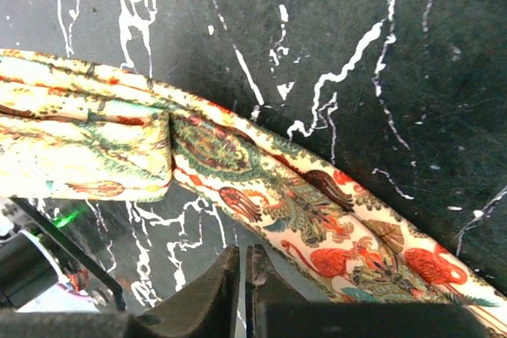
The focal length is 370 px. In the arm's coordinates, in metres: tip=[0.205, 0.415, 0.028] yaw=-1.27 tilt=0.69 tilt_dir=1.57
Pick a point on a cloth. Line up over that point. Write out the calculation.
Cloth: pixel (92, 133)
Spot straight below the gripper: (256, 238)
Gap right in the picture ≈ -0.031 m
Gap up in the picture ≈ 0.056 m
Picture right, in the arm's axes = (cos(yaw), sin(yaw)) = (cos(-1.27), sin(-1.27)) = (0.296, -0.955)
Picture up, in the arm's axes = (-sin(yaw), cos(yaw)) = (0.955, 0.296)
Move = gap right × picture right + gap up × picture up = -0.031 × (0.296, -0.955) + 0.056 × (0.955, 0.296) = (0.044, 0.046) m
Goal = tip + move = (0.205, 0.415) + (0.044, 0.046) = (0.249, 0.461) m
Length of the move = √(0.044² + 0.046²) = 0.064 m
Lined up already (within 0.02 m)? 0.064 ≥ 0.02, so no
